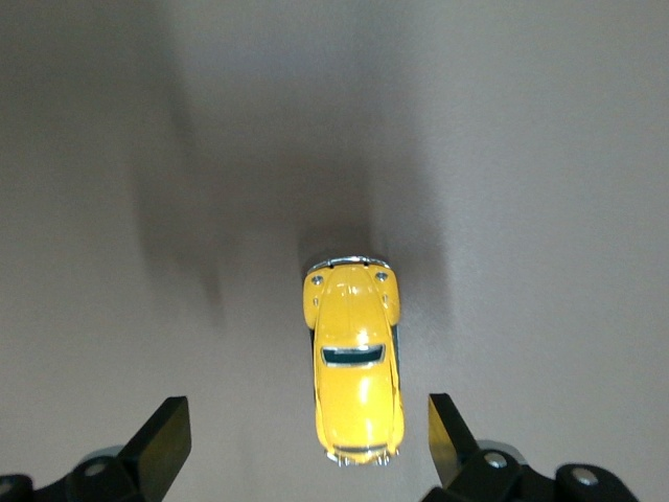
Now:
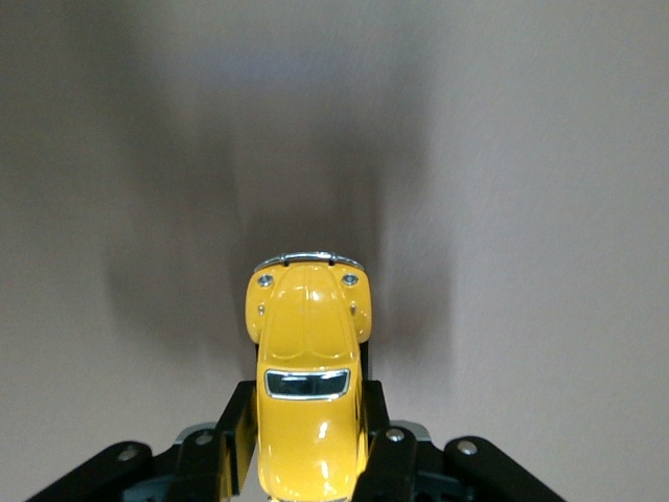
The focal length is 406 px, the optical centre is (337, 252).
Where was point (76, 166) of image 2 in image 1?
[142, 360]
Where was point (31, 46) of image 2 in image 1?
[109, 284]
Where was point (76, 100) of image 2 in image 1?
[140, 317]
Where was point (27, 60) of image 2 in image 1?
[107, 293]
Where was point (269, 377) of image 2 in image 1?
moved
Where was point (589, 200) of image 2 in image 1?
[517, 367]
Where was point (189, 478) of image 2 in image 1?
on the gripper
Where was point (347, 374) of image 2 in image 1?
moved
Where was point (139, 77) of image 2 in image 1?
[183, 300]
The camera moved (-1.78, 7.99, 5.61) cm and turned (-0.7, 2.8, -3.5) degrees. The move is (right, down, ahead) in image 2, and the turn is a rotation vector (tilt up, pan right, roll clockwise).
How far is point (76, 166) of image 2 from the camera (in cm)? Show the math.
Same point in image 1: (142, 360)
Lens distortion: small
Corrected for the turn = (142, 360) rotated by (0.7, -2.8, 3.5) degrees = (111, 344)
Parallax in y = 344 - 166 = 178 px
Pixels from centre = 344 - 252 = 92 px
Depth = (focal length * move down - pixels from centre * move ahead) / parallax = (406 * 7.99 - 92 * 5.61) / 178 = (3243.94 - 516.12) / 178 = 2727.82 / 178 = 15.3 cm
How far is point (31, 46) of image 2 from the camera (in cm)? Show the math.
Same point in image 1: (109, 284)
Lens distortion: small
Corrected for the turn = (109, 284) rotated by (0.7, -2.8, 3.5) degrees = (81, 265)
Parallax in y = 265 - 46 = 219 px
Pixels from centre = 265 - 252 = 13 px
Depth = (focal length * move down - pixels from centre * move ahead) / parallax = (406 * 7.99 - 13 * 5.61) / 219 = (3243.94 - 72.93) / 219 = 3171.01 / 219 = 14.5 cm
